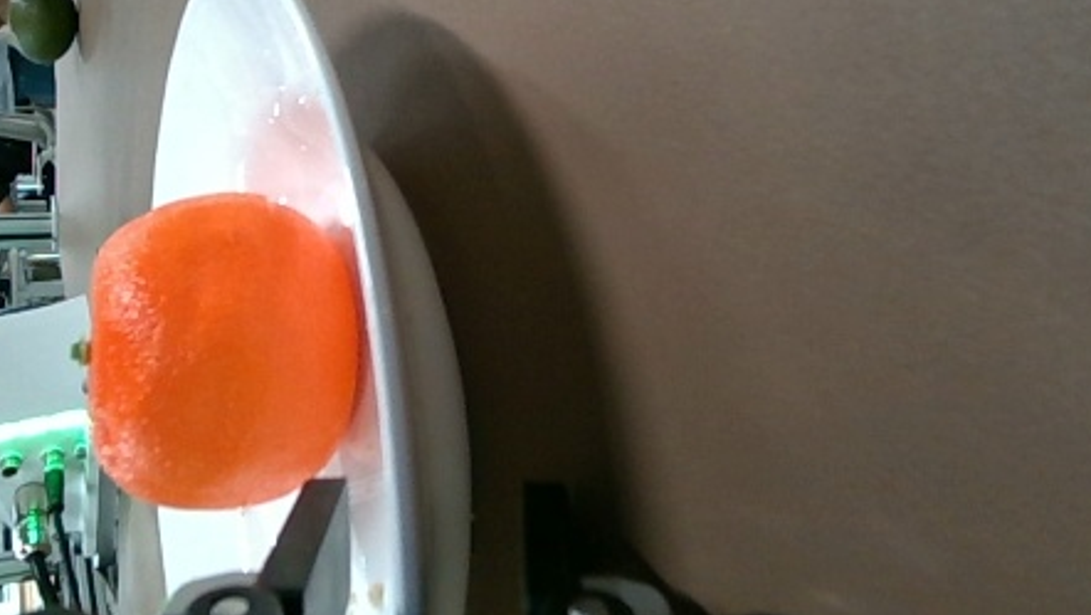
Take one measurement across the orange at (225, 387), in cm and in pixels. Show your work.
Actual size ≈ 6.6 cm
Edges: (225, 193), (225, 505)
Size in pixels = 505 - 193 = 312 px
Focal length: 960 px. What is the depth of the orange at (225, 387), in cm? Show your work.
Distance from the camera = focal length × actual size / size in pixels = 960 × 6.6 / 312 = 20.3 cm
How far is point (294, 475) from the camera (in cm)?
20.8
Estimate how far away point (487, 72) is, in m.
0.175
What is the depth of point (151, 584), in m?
0.585
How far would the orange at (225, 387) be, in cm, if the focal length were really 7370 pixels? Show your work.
Distance from the camera = focal length × actual size / size in pixels = 7370 × 6.6 / 312 = 155.9 cm
